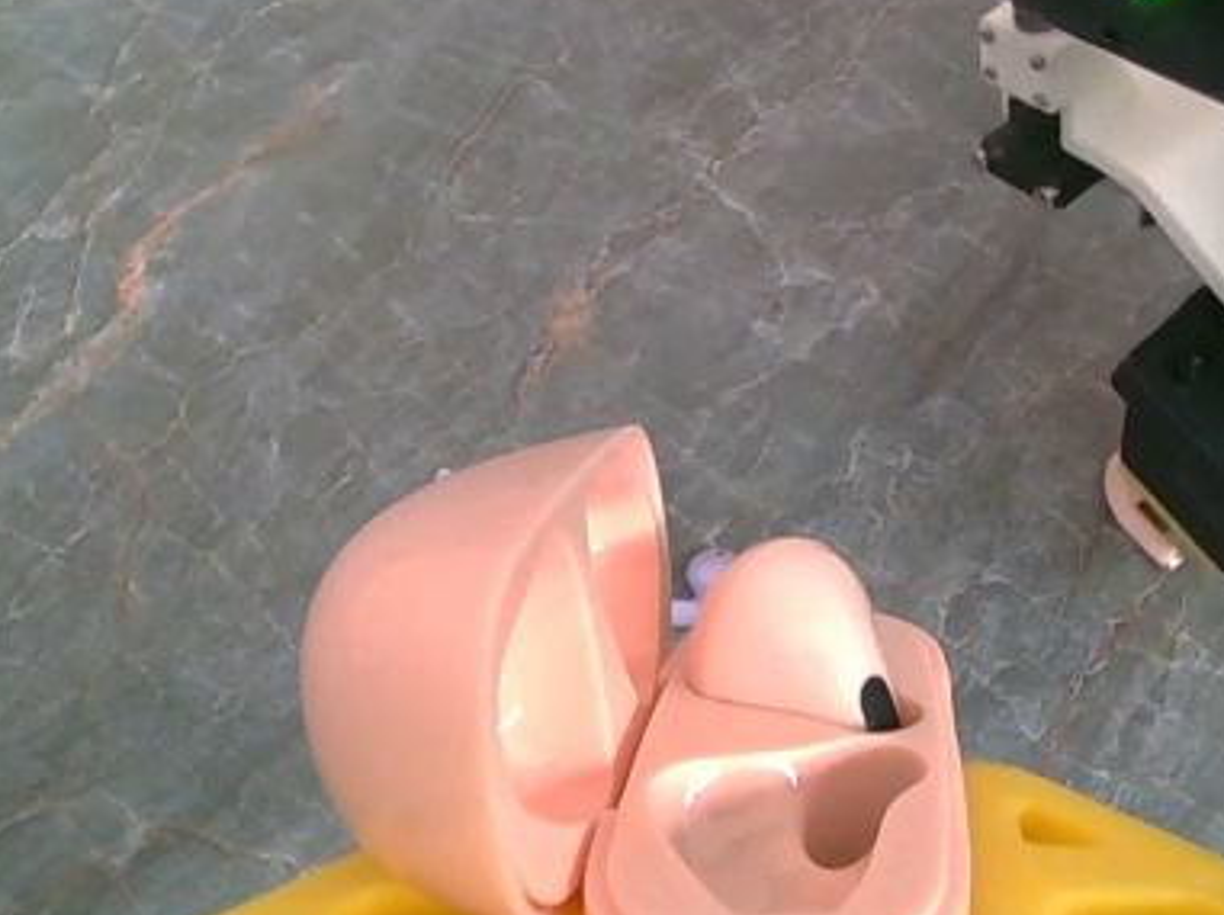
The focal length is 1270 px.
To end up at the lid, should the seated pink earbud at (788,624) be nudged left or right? Left
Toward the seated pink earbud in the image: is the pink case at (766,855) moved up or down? Up
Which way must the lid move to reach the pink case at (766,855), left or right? Right
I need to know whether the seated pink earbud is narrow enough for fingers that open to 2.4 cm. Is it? Yes
